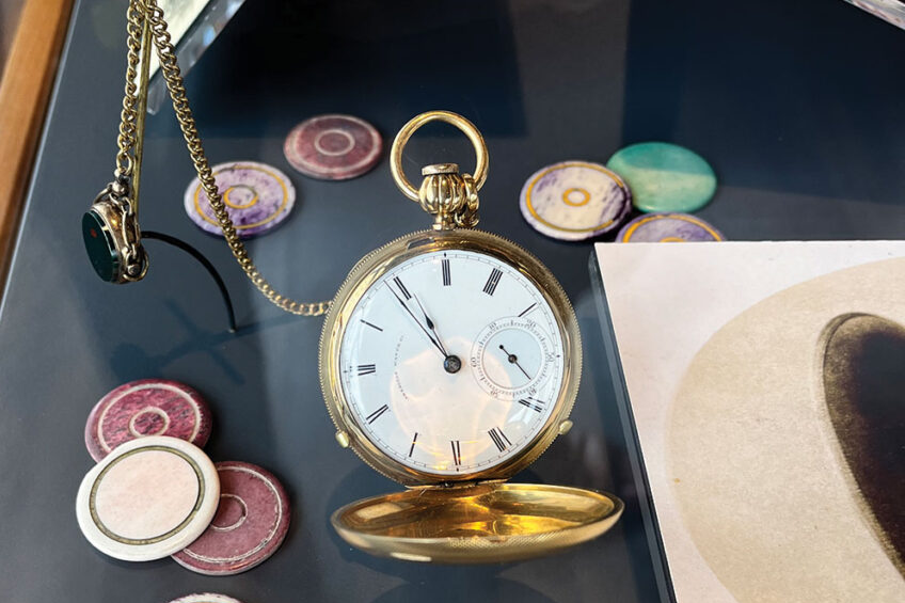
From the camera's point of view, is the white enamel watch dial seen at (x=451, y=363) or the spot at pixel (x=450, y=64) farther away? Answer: The spot at pixel (x=450, y=64).
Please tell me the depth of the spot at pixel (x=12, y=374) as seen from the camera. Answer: 41.4 cm or so.
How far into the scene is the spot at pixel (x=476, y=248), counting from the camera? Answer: Maybe 35.5 cm.
